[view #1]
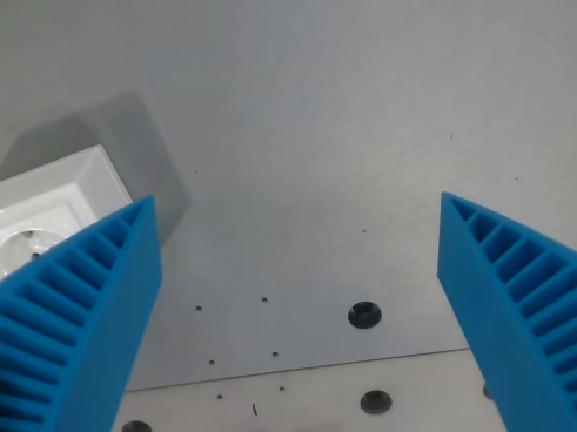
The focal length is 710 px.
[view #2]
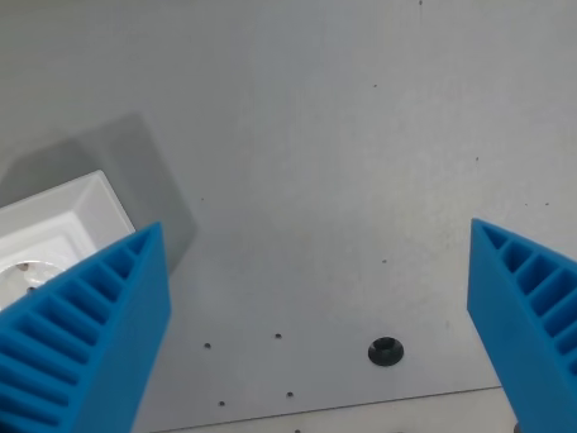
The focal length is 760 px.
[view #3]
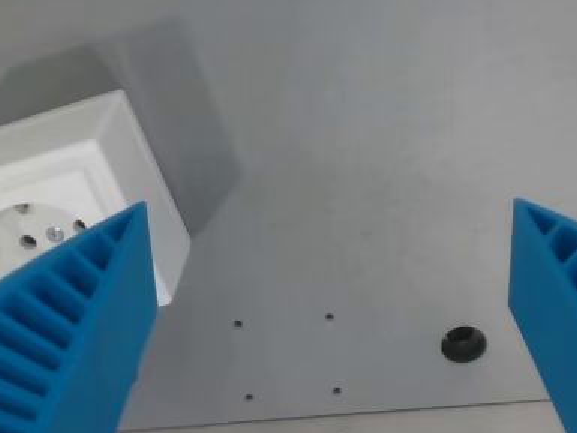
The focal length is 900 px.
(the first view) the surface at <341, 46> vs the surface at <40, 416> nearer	surface at <40, 416>
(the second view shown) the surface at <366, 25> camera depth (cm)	31.9
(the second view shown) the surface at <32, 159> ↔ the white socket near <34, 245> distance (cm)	5.3
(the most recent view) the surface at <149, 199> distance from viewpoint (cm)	30.7
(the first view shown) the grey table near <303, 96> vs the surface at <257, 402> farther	surface at <257, 402>
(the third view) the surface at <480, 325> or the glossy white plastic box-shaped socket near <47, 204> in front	glossy white plastic box-shaped socket near <47, 204>
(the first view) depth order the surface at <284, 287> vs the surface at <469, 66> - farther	surface at <284, 287>
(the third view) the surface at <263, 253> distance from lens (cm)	34.3
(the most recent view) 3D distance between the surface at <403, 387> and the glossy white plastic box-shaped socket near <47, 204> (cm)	16.7
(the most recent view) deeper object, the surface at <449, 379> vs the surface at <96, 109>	surface at <449, 379>
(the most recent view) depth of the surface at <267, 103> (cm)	31.6
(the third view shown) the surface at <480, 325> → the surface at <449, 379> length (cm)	2.8
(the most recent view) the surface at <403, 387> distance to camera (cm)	37.0
